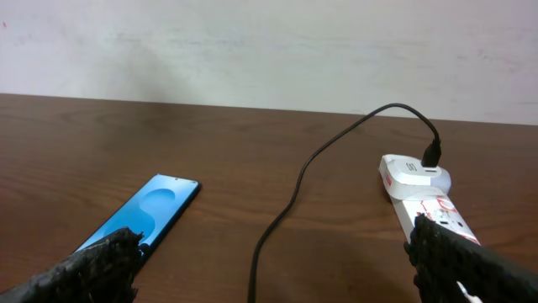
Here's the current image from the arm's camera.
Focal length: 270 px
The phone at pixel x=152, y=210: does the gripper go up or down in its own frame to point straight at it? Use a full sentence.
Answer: To aim directly at the phone at pixel x=152, y=210, the end effector must shift, in its own frame, down.
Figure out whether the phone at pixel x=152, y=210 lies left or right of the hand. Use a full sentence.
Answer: With respect to the fingers, the phone at pixel x=152, y=210 is located on the left.
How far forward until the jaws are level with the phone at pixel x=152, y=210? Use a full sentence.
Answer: Projected onto the approach axis, the distance from the fingertips to the phone at pixel x=152, y=210 comes to 19.4 centimetres.
